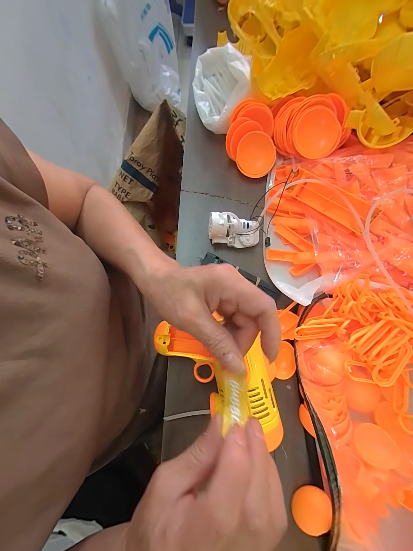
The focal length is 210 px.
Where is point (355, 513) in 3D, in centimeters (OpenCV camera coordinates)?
(14.4, 22.9, 20.3)

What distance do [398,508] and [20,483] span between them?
1.147ft

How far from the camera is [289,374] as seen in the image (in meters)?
0.253

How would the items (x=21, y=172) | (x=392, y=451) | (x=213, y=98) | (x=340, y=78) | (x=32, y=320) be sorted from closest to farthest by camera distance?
(x=32, y=320) < (x=21, y=172) < (x=392, y=451) < (x=340, y=78) < (x=213, y=98)

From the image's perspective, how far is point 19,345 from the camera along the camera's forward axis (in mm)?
146

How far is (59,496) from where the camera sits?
0.156 metres

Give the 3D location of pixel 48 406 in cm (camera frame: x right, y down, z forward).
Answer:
(-11.5, 9.5, 15.4)

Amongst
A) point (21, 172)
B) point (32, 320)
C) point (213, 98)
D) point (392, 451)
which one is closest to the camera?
point (32, 320)

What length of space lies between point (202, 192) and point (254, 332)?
0.238 meters

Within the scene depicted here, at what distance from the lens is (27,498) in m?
0.137

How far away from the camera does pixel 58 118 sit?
2.044 ft

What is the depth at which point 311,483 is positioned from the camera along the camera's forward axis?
236 millimetres

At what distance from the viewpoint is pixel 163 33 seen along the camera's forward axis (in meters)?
1.023

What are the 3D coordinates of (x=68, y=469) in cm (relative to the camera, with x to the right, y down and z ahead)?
(-10.5, 14.8, 16.1)

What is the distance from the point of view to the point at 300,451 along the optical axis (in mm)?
251

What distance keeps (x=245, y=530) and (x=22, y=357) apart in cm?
16.7

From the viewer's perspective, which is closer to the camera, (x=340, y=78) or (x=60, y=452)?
(x=60, y=452)

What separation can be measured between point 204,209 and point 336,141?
0.194 meters

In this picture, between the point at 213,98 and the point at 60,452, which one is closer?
the point at 60,452

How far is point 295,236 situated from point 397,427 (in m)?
0.249

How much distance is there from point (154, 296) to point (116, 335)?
0.318 ft

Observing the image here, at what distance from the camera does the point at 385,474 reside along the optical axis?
218 millimetres

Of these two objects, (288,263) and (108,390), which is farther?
(288,263)
